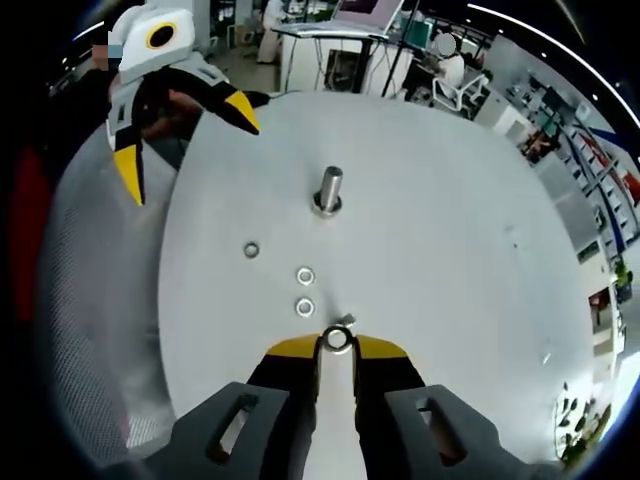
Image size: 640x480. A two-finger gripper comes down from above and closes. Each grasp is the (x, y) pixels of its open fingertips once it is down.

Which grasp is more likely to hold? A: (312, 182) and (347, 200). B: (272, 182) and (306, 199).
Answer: A

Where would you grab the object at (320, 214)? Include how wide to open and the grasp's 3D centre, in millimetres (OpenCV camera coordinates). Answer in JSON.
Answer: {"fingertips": [[311, 190], [347, 193]], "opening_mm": 40, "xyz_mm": [0, -58, 229]}

